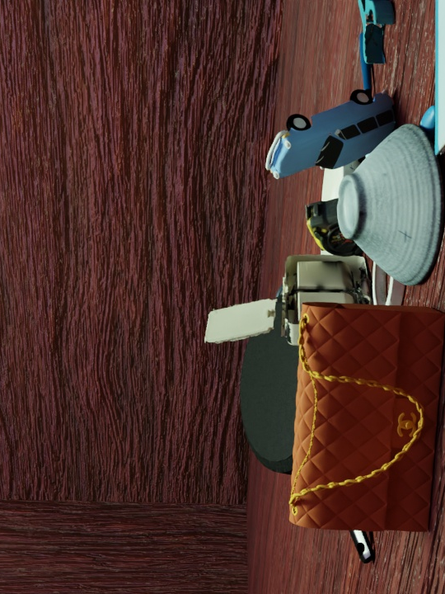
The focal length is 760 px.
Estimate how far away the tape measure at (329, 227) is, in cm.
84.6
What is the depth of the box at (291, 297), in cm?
84.8
